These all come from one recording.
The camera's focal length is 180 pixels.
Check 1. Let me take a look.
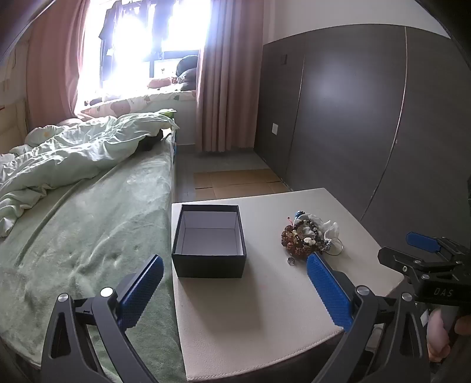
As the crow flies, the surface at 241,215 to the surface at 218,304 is 204 mm.
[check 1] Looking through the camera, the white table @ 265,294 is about 247 mm away.
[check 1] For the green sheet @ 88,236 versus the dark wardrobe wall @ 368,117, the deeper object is the dark wardrobe wall.
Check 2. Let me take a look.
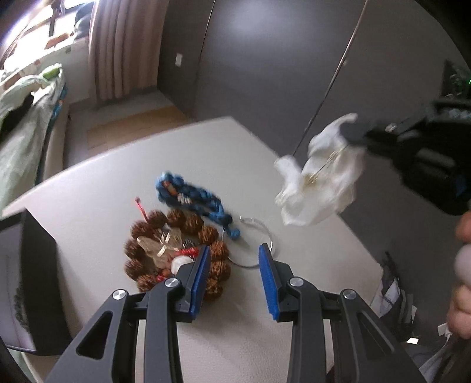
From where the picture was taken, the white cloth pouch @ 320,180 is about 107 mm away.
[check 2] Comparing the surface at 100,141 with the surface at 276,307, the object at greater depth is the surface at 100,141.
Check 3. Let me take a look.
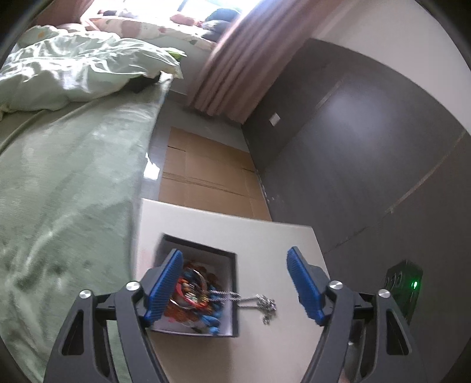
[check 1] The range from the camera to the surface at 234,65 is 1233 mm.
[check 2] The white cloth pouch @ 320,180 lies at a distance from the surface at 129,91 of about 1619 mm.
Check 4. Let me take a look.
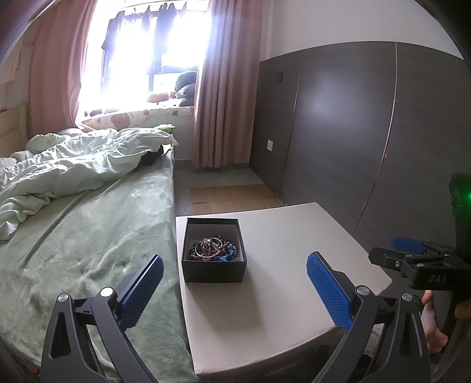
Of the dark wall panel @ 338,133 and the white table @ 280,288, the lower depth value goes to the white table.
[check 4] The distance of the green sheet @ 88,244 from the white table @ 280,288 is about 426 mm.
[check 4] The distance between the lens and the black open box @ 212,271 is 276 mm.
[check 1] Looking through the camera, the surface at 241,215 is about 394 mm away.
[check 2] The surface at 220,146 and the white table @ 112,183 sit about 149 mm from each other.
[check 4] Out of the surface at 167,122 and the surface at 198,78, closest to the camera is the surface at 198,78.
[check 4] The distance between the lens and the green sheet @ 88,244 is 309 mm.
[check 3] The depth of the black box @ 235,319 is 184 mm.
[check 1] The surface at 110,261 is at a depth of 261 mm.
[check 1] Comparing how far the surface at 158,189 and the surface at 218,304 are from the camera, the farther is the surface at 158,189.
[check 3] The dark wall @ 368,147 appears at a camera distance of 640 mm.
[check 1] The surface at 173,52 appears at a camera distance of 1622 mm.
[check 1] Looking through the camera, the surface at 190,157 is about 1690 mm away.
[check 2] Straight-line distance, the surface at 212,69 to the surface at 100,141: 738 mm.
